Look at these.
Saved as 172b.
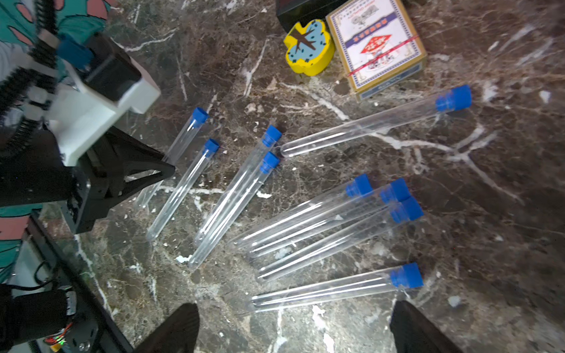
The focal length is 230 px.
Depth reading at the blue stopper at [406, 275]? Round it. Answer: ~16 cm.
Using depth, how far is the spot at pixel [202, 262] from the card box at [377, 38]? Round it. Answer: ~28 cm.
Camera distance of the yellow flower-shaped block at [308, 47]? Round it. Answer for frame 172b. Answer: ~23 cm.
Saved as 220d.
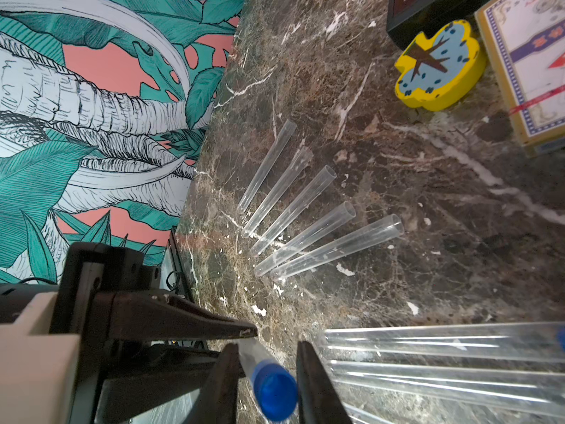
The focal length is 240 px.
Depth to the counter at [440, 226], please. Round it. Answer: ~16 cm.
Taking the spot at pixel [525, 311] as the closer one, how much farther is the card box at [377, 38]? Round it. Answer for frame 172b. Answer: ~6 cm.
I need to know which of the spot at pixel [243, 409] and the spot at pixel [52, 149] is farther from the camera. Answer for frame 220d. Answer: The spot at pixel [52, 149].
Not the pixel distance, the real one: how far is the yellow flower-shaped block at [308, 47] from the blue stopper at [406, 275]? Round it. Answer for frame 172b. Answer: ~21 cm.
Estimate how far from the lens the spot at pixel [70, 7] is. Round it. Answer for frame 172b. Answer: ~52 cm.
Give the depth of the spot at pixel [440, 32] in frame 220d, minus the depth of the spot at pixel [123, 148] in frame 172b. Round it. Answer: -7 cm.
